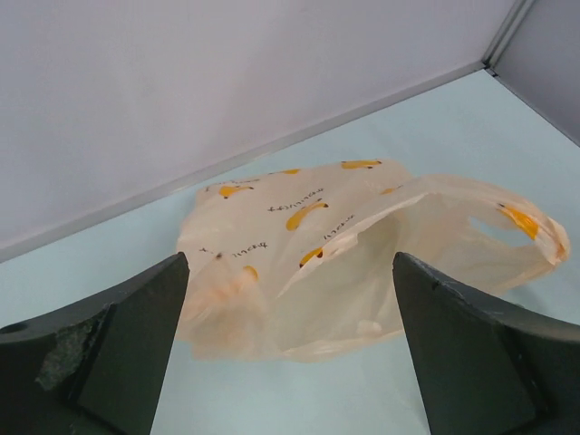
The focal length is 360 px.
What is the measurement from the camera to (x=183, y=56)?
1.422 feet

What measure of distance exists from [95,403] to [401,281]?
11.1cm

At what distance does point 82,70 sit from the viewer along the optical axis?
0.39 m

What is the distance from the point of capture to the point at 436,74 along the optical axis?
2.530 ft

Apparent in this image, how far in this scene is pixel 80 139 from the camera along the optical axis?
447mm

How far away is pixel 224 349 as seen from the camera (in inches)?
17.36

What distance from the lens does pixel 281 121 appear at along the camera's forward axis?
625 mm

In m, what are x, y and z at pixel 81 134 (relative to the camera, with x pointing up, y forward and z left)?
(0.108, 0.444, 0.268)

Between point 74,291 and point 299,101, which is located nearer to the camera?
point 74,291

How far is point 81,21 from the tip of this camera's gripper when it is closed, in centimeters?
36.1

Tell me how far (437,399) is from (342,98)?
2.061 ft

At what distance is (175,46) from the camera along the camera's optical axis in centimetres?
41.9

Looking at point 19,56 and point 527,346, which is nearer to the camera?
point 527,346

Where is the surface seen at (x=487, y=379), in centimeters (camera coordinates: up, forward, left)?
(-3.6, 7.9, -4.4)

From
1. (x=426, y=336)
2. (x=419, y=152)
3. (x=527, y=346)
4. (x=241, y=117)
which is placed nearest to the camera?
(x=527, y=346)

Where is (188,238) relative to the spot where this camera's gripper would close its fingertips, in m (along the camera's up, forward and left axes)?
(-0.008, 0.351, 0.147)

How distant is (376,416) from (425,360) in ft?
1.25

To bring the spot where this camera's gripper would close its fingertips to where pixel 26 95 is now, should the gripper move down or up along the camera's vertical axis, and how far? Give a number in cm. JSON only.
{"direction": "up", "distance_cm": 15.1}

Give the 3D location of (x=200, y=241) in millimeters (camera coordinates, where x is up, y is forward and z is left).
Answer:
(-30, 495, 129)

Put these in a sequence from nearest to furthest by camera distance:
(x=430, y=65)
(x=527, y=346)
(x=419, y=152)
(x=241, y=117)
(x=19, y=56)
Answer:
(x=527, y=346), (x=19, y=56), (x=241, y=117), (x=419, y=152), (x=430, y=65)

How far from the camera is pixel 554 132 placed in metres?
0.71

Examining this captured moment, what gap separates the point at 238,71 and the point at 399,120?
13.82 inches

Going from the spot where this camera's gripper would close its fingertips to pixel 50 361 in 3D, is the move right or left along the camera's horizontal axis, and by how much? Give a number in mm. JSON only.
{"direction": "left", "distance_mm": 44}

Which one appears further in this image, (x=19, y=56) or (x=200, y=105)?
(x=200, y=105)

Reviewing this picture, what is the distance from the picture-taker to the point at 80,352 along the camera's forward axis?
0.248ft

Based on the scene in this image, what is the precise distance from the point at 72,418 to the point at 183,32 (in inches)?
17.04

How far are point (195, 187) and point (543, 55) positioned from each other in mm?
768
